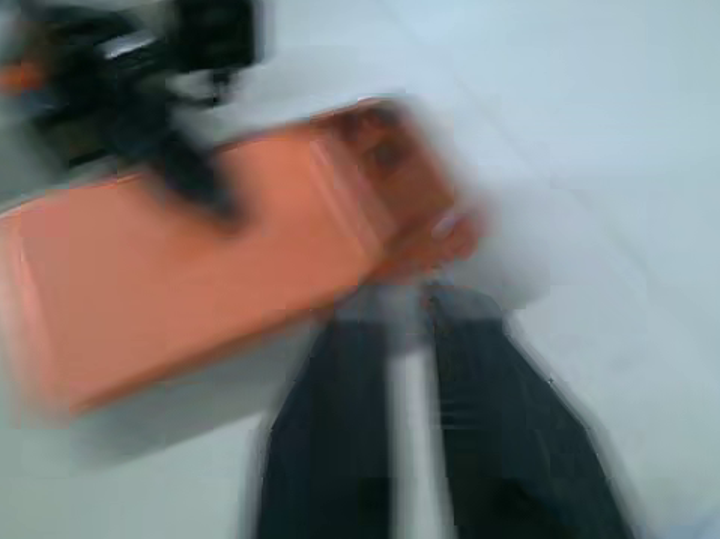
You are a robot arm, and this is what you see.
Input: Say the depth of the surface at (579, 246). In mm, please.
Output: 268 mm
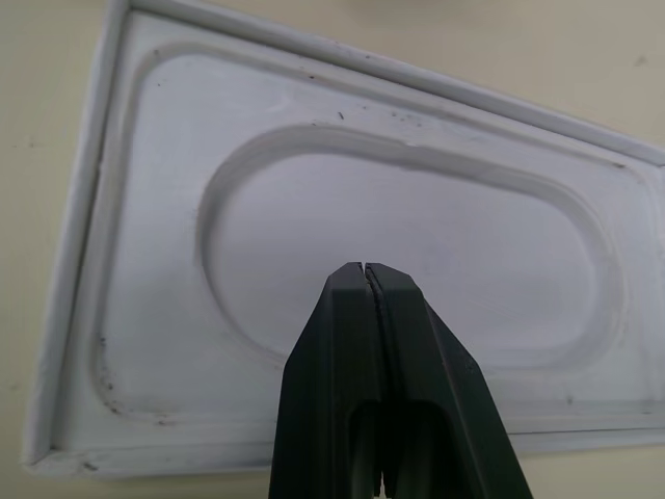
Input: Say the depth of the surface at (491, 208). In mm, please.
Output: 132 mm
